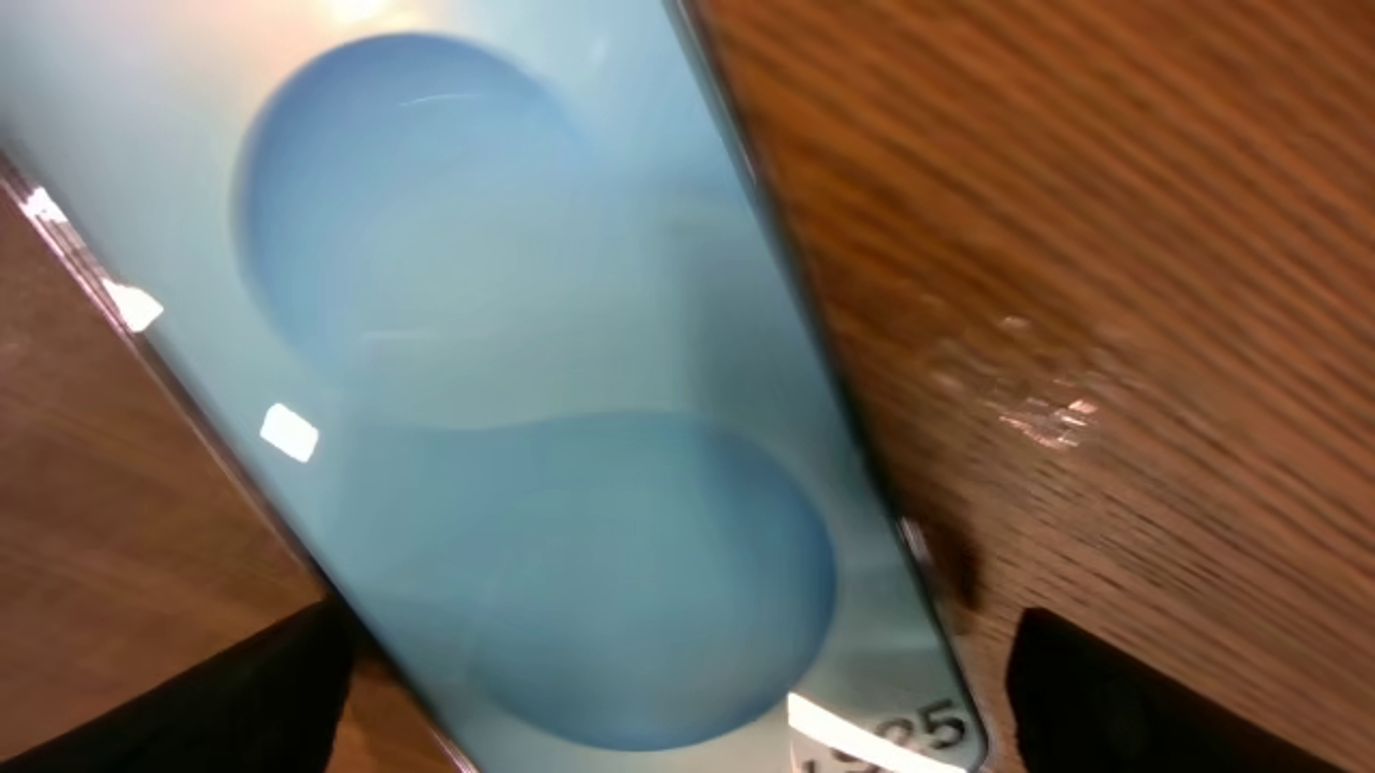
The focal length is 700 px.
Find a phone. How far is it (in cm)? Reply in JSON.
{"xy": [432, 217], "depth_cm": 8.0}
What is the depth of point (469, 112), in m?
0.077
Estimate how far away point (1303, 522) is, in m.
0.103
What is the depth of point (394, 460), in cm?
8.8
